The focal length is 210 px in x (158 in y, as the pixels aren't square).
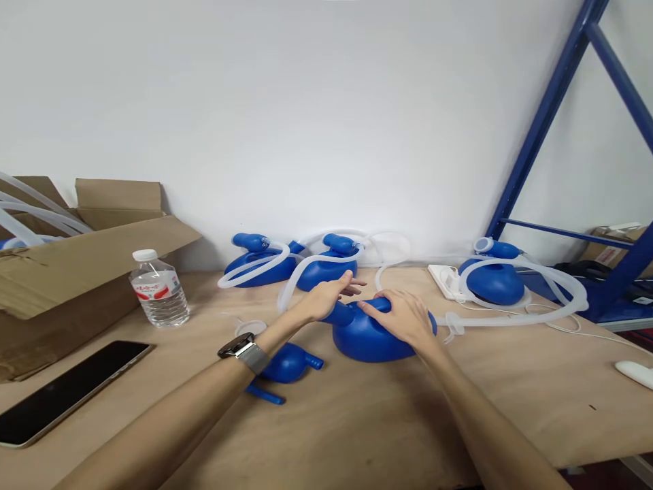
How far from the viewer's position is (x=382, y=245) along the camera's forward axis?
76.5cm

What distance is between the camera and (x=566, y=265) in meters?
0.78

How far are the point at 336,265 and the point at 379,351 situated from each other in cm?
31.0

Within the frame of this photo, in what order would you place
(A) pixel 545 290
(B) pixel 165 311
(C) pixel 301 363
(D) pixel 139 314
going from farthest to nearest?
(A) pixel 545 290 > (D) pixel 139 314 > (B) pixel 165 311 > (C) pixel 301 363

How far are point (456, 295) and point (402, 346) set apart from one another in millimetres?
305

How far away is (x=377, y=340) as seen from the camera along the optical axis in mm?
364

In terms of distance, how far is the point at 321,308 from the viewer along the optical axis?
320mm

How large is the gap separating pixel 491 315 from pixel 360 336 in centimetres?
38.2

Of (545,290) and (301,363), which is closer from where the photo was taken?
(301,363)

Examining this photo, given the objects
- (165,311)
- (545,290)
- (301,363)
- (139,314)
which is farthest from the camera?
(545,290)

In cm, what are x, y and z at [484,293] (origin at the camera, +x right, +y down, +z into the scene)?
(42.6, 17.2, 53.8)

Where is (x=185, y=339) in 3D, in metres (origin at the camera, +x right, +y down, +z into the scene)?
(-0.279, 0.251, 0.447)

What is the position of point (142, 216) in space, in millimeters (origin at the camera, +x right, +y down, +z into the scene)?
(-511, -107, 629)

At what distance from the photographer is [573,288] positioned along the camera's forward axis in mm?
401

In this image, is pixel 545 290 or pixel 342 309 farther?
pixel 545 290

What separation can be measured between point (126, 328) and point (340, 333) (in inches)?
18.63

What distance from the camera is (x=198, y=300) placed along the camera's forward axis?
59.3cm

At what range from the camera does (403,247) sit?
765 millimetres

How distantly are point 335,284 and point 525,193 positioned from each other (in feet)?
3.13

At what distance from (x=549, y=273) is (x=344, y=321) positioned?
0.49 m

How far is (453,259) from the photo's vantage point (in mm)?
815

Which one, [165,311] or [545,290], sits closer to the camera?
[165,311]

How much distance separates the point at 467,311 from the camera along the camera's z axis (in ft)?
1.72
